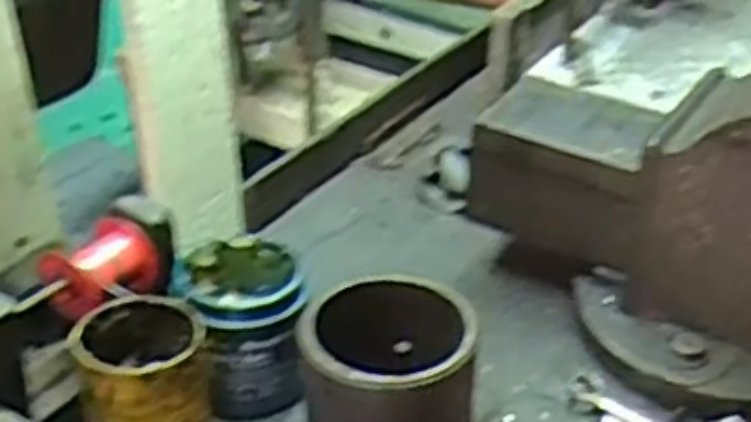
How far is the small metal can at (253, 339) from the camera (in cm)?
78.9
